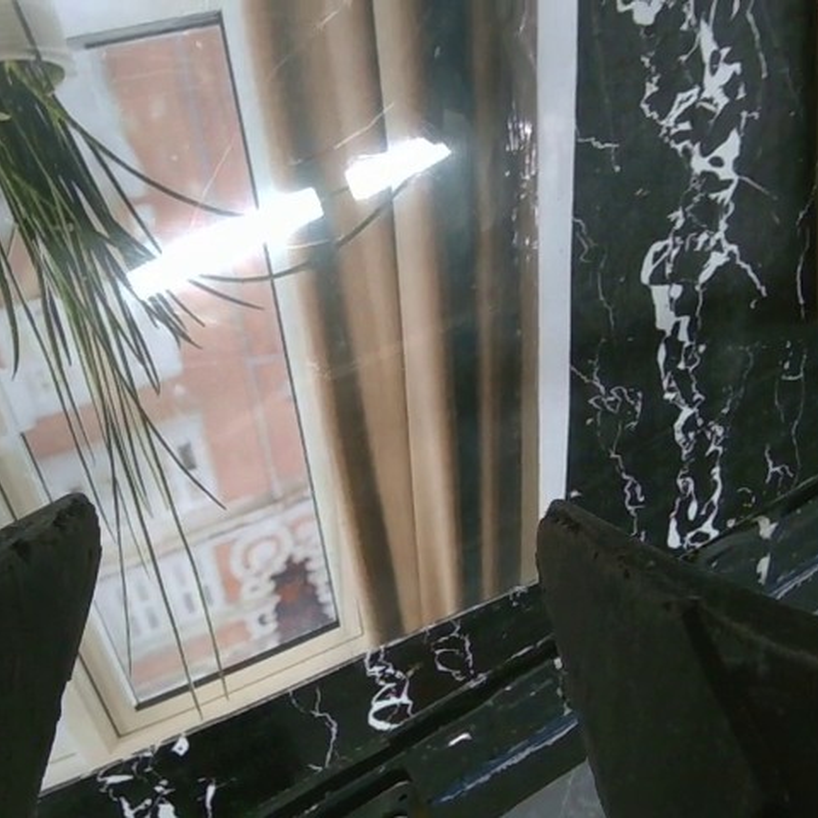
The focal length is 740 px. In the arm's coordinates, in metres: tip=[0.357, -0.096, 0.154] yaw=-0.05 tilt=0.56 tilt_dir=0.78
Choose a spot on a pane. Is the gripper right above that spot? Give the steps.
Pane: at (150, 92)
Spot straight below the gripper: (173, 309)
Offset right in the image ≈ -0.001 m
Offset up in the image ≈ 0.070 m
Image right, in the arm's axes = (cos(yaw), sin(yaw)) = (cos(-0.05), sin(-0.05)) = (0.999, -0.050)
Image up, in the arm's axes = (-sin(yaw), cos(yaw)) = (0.050, 0.999)
Move = offset right * image right + offset up * image up = -0.001 * (0.999, -0.050) + 0.070 * (0.050, 0.999) = (0.003, 0.070) m
New position = tip + move = (0.357, -0.096) + (0.003, 0.070) = (0.360, -0.026) m
Length of the move = sqrt(0.003^2 + 0.070^2) = 0.070 m
Lined up (within 0.02 m)? 0.070 >= 0.02, so no
